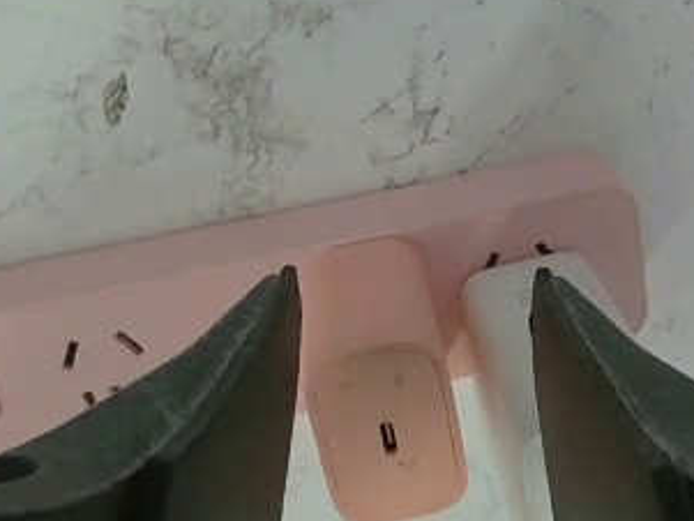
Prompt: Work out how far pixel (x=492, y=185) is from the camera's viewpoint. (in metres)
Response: 0.215 metres.

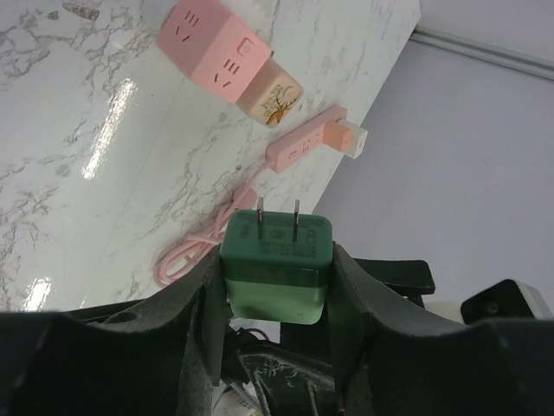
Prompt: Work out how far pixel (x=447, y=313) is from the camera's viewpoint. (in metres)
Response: 0.207 metres.

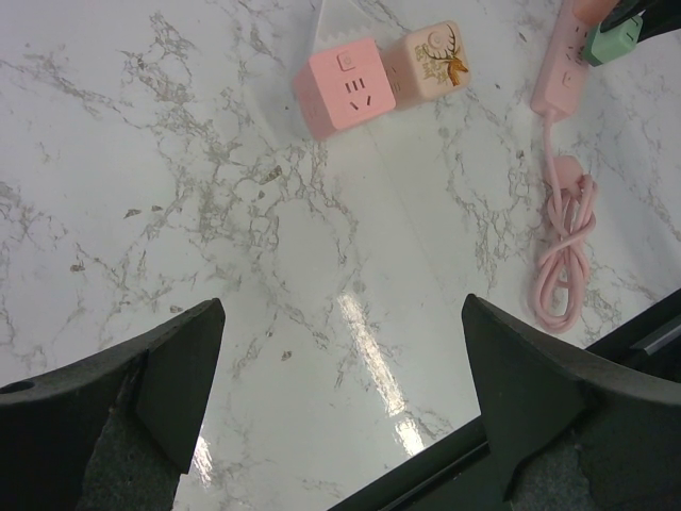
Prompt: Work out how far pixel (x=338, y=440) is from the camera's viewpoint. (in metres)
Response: 0.378 metres.

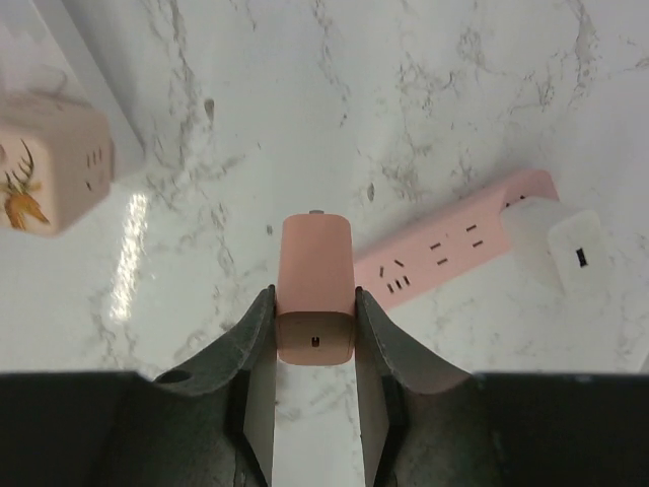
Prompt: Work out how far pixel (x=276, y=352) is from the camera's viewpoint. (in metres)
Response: 0.109 metres.

